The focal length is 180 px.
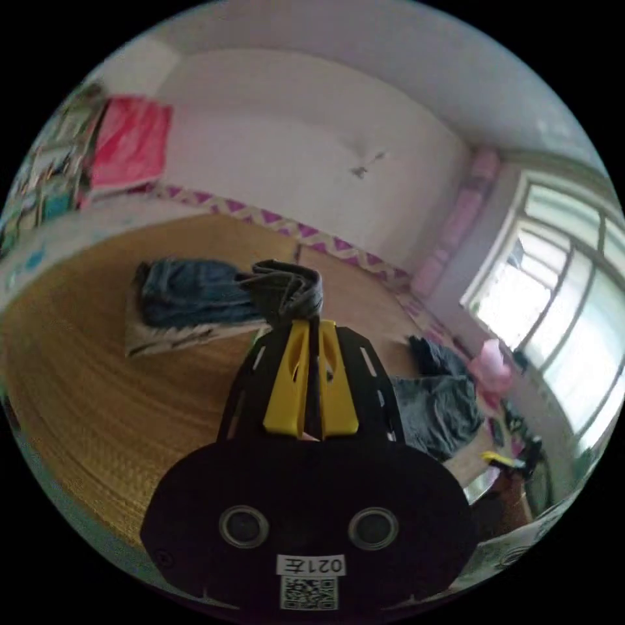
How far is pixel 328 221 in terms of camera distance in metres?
1.871

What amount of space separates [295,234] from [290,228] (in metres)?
0.089

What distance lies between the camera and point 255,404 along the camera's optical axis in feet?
0.222

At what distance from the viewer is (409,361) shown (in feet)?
2.699

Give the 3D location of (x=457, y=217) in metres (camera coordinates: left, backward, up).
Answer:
(-1.629, -1.561, 1.164)

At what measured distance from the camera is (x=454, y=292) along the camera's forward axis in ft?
5.546

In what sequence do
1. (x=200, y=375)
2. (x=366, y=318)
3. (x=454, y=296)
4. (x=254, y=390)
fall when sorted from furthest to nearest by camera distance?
(x=454, y=296) > (x=366, y=318) > (x=200, y=375) > (x=254, y=390)

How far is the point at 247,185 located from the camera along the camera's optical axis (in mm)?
1580

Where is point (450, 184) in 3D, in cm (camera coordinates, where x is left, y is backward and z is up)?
(-165.5, -154.1, 165.6)

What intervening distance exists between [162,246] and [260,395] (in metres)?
1.107

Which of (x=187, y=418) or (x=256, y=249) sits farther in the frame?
(x=256, y=249)

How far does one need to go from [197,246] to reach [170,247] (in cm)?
16.0

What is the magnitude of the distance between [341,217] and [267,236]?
85.6 cm

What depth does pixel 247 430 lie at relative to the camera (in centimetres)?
5.8

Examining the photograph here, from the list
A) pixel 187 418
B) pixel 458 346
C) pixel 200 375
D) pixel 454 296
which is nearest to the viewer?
pixel 187 418

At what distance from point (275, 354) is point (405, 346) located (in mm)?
989

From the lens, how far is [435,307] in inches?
74.29

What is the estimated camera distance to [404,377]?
2.267ft

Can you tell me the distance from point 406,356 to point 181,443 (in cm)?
93.0

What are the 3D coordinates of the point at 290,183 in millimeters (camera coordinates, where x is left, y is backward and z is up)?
(273, -1613, 1406)

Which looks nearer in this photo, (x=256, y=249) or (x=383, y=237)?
(x=256, y=249)

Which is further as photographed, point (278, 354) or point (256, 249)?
point (256, 249)

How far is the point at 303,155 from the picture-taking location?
56.58 inches
